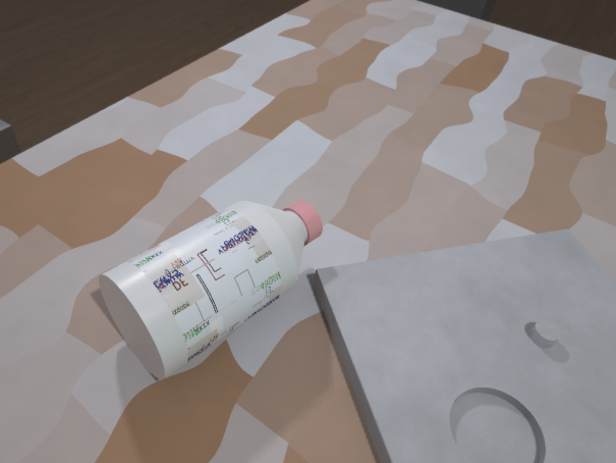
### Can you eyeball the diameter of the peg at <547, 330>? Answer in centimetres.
1.5

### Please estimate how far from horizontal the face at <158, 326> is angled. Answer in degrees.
46

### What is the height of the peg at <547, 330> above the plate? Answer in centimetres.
0.9

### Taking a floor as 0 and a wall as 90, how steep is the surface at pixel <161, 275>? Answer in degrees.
8

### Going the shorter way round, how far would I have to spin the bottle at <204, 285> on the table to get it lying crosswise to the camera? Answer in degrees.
45

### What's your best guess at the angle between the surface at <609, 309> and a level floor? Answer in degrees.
0

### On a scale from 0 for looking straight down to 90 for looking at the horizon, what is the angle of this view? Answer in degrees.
45

